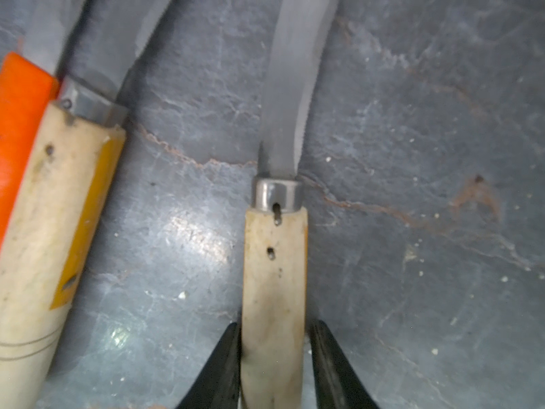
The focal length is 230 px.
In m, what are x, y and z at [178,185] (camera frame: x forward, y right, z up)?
(0.088, -0.036, 0.007)

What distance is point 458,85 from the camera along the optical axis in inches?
2.87

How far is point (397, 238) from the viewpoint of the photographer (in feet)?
0.278

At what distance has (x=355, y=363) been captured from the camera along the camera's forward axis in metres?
0.097

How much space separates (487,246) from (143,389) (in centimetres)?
15.7

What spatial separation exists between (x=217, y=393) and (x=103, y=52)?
0.100 meters

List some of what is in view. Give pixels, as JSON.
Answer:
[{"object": "small sickle", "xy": [275, 269]}]

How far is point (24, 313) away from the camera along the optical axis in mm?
81

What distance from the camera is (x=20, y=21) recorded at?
8.1cm

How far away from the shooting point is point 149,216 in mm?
91

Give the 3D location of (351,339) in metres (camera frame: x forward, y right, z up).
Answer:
(0.095, 0.033, -0.052)

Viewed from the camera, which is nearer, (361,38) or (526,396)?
(361,38)

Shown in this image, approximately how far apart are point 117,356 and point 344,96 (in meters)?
0.140

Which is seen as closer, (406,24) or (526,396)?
(406,24)

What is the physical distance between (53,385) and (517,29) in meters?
0.228

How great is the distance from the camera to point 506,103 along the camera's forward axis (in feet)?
0.239

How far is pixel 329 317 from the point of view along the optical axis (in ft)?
0.307
